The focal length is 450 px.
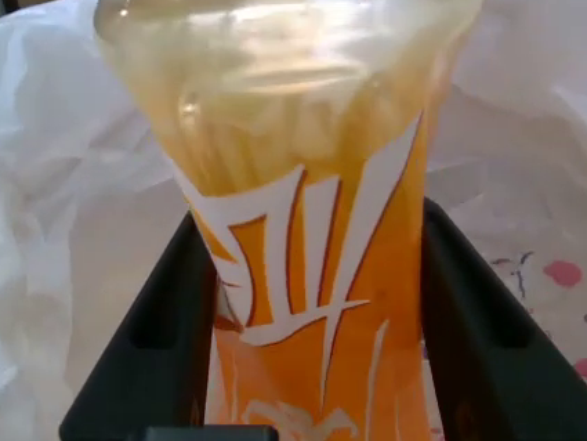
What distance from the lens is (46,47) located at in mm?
132

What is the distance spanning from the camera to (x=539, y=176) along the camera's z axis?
202 mm

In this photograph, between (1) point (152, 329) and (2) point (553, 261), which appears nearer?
(1) point (152, 329)

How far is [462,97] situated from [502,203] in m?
0.072

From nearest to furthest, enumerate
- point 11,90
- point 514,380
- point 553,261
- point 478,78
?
point 514,380 < point 11,90 < point 478,78 < point 553,261

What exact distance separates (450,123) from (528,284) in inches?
3.53

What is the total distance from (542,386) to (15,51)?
0.152 m

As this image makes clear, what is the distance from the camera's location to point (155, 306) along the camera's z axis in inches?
3.45

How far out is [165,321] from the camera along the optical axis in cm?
8.6

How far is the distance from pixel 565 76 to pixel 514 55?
0.059ft

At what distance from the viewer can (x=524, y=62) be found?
6.25 inches

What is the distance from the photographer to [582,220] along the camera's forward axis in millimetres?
204

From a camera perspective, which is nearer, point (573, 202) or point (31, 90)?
point (31, 90)

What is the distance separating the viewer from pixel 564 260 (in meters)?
0.223

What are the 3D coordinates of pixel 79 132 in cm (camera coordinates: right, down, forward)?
(-7.1, -2.9, 14.6)

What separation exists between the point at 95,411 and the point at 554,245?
224 mm

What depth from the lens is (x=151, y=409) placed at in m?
0.067

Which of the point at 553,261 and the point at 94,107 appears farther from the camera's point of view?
the point at 553,261

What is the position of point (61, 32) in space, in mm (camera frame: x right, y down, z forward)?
(-70, -57, 134)

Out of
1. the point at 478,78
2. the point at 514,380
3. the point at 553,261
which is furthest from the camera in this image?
the point at 553,261

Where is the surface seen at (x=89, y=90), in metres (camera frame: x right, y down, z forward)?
(-0.066, -0.042, 0.143)

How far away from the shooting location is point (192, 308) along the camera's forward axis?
0.087 meters
